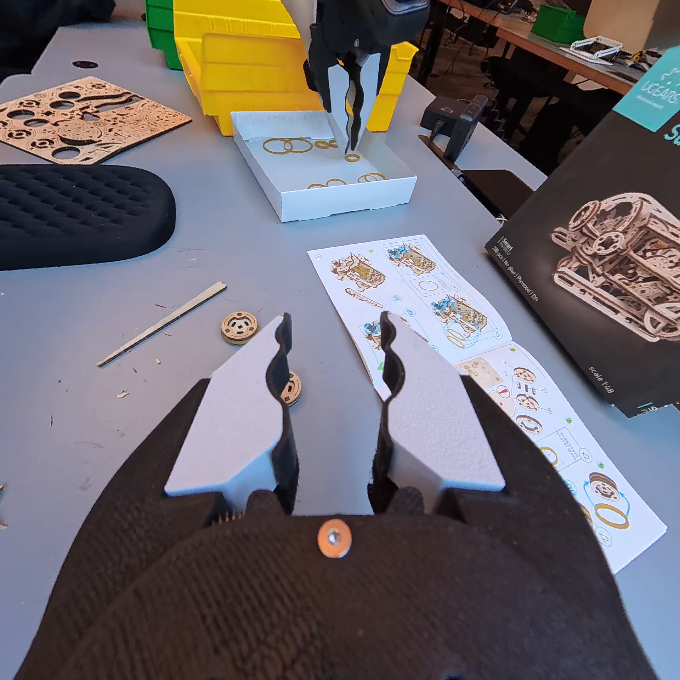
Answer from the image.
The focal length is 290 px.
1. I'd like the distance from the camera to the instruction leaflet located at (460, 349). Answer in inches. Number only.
9.4
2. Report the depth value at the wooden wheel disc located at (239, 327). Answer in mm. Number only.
220
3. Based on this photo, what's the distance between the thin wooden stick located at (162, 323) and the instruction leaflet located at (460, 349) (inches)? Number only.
9.3
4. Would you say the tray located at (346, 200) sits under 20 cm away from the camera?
no
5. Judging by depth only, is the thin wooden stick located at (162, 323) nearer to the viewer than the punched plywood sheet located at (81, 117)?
yes
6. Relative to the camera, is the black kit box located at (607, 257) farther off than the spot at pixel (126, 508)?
yes
